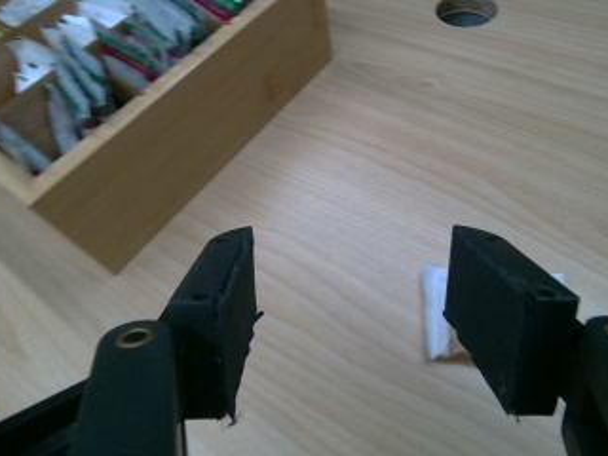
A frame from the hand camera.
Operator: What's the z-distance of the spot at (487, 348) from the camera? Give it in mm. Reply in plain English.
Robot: The spot at (487, 348) has a depth from the camera of 81 millimetres.
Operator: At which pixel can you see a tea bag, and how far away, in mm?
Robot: (432, 314), 210 millimetres
